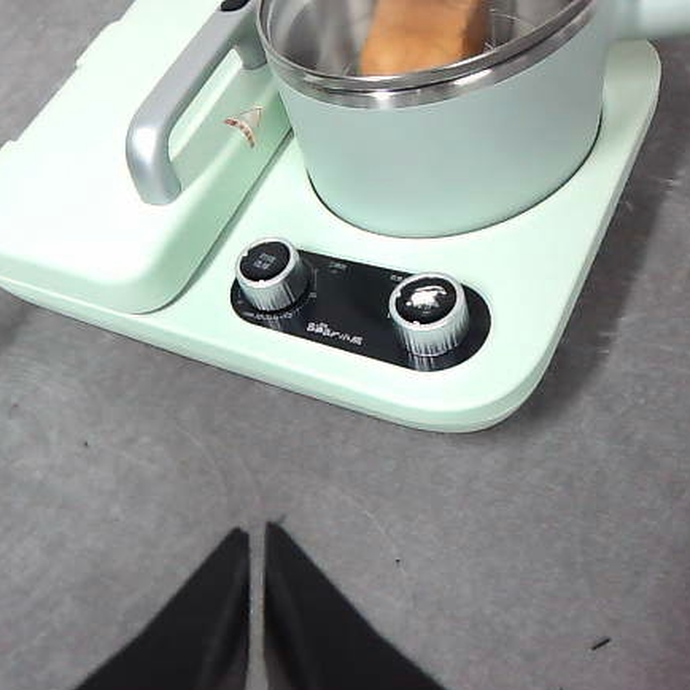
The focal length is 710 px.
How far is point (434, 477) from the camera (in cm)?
35.1
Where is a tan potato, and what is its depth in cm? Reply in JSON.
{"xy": [415, 35], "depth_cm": 31.4}
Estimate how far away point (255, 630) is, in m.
0.340
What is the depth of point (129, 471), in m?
0.411
